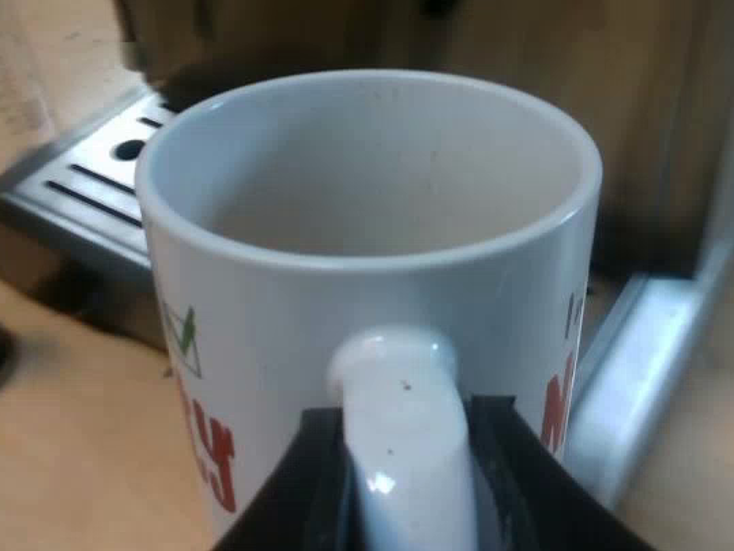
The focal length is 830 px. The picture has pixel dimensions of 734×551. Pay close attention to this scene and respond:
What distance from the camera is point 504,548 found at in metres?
0.083

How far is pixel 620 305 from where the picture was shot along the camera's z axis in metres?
0.336

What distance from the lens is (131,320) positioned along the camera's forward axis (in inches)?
15.13

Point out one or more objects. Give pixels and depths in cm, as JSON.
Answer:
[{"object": "drip tray", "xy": [86, 185], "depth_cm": 41.1}, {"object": "mug", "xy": [372, 206], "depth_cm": 19.1}]

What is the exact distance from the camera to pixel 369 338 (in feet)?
0.396

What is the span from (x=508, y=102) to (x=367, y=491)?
0.334 ft

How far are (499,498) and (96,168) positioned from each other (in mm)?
374

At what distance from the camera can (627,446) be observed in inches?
11.74

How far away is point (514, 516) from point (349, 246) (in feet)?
0.390

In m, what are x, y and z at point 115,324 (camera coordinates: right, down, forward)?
(-0.118, 0.023, 0.397)

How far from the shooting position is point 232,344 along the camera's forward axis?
0.132m

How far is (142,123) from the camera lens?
0.448 metres

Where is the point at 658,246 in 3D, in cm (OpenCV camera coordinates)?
(12.2, -1.2, 34.6)

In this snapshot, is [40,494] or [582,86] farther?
[40,494]

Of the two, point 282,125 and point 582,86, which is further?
point 582,86

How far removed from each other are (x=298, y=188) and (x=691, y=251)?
21.4 cm

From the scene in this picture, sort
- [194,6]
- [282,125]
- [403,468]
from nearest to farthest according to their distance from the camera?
[403,468] < [282,125] < [194,6]

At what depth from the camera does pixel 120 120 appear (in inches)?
17.80
